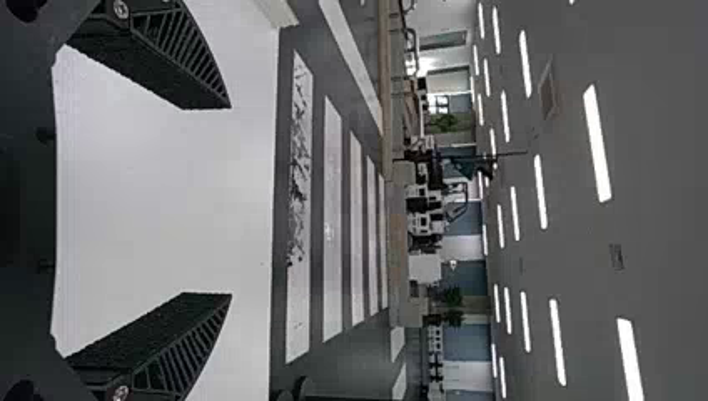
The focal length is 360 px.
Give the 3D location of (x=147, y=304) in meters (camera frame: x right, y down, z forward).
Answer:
(-0.213, 0.107, 0.362)

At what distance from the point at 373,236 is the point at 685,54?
3.816 metres

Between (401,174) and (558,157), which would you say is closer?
(558,157)

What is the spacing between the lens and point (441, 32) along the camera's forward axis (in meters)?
13.245

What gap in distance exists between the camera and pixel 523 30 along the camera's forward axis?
6678mm

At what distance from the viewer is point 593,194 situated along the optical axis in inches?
158.89

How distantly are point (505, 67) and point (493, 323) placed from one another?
860.9cm

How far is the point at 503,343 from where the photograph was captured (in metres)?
10.616

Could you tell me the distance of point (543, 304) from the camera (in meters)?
6.325

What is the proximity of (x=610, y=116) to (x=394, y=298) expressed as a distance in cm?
436.5

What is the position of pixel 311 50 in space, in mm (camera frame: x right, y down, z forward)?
(-420, -1288, 3147)

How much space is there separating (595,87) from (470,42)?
1066.0 centimetres

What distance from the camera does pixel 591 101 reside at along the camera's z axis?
3.900 meters

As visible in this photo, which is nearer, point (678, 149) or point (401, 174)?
point (678, 149)

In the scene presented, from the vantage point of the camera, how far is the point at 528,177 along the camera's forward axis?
6.866m

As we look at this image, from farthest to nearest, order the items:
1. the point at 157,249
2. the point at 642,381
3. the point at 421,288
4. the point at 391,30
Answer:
the point at 421,288 → the point at 391,30 → the point at 642,381 → the point at 157,249

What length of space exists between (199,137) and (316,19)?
3294 millimetres

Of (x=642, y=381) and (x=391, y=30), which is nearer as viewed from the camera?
(x=642, y=381)

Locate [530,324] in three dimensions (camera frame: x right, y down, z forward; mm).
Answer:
(3518, 2604, 7446)

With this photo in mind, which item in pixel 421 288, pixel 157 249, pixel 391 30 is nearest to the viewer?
pixel 157 249

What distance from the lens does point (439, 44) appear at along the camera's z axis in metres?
13.504

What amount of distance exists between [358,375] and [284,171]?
106.08 inches

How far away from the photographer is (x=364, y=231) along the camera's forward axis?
474.8 centimetres
